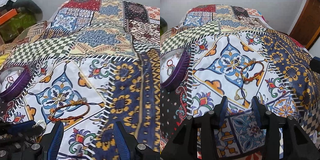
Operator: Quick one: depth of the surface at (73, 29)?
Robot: 0.567 m
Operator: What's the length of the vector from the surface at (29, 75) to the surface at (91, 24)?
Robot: 0.405 m
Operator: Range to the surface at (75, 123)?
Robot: 0.192 m
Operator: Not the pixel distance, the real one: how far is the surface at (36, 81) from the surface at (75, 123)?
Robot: 0.153 m
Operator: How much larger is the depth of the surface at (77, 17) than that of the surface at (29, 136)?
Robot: 0.439 m
